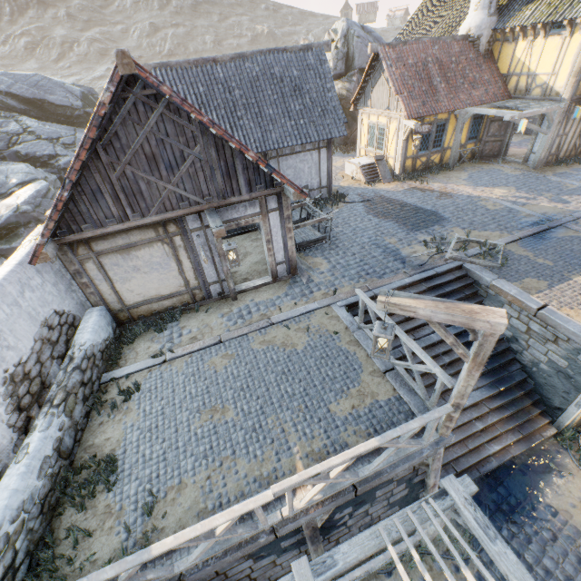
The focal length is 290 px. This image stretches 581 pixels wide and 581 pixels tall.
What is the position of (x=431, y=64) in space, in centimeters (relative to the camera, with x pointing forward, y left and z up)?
(1434, -697, 1113)

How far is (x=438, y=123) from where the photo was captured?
590 inches

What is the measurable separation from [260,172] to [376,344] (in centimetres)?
510

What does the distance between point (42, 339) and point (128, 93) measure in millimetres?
5281

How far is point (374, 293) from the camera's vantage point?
8.60 m

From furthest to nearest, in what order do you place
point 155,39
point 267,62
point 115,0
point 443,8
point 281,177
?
point 115,0
point 155,39
point 443,8
point 267,62
point 281,177

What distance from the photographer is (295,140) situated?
11703 millimetres

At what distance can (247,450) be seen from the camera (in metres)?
5.48

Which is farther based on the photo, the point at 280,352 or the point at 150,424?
the point at 280,352

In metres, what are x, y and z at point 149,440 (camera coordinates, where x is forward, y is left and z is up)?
(5.82, 2.83, -3.01)

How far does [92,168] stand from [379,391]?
7500 millimetres

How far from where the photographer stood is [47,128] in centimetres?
1800

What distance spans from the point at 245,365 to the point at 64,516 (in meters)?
4.02

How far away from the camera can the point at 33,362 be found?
5793 millimetres

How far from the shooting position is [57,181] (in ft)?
52.3

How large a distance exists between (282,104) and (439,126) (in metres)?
8.78

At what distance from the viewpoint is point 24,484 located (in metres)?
4.57

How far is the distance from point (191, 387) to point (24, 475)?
2.93 meters

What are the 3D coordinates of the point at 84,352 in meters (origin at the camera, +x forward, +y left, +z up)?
(6.69, 4.73, -1.43)

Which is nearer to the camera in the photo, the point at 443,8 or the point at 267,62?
the point at 267,62

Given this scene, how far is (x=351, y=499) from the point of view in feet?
17.9

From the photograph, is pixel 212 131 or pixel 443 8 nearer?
pixel 212 131

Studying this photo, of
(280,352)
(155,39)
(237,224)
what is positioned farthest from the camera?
(155,39)
